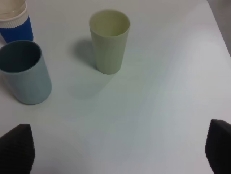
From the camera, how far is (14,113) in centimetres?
38.3

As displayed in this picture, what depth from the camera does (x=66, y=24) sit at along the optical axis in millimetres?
534

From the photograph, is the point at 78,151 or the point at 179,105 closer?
the point at 78,151

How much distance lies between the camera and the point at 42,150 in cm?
34.5

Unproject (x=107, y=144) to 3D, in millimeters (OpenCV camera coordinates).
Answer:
(-12, 91, 355)

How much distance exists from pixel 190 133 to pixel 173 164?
64 mm

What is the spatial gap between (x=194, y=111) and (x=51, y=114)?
0.844ft

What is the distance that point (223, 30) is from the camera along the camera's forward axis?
72.7 cm

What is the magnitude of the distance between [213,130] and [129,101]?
0.970ft

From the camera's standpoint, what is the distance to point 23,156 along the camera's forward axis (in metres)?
0.108

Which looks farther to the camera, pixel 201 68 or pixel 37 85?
pixel 201 68

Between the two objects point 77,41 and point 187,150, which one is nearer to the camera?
point 187,150

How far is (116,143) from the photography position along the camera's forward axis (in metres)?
0.357

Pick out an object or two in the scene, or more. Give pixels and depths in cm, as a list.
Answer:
- pale yellow-green cup (109,41): 35.9 cm
- teal cup (25,73): 31.9 cm
- blue-banded cup (15,23): 41.7 cm

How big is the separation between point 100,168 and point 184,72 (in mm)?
260

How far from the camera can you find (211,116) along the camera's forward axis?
39.4 cm

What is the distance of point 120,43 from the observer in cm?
37.4

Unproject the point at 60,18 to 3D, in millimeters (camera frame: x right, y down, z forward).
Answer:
(-134, -173, 548)
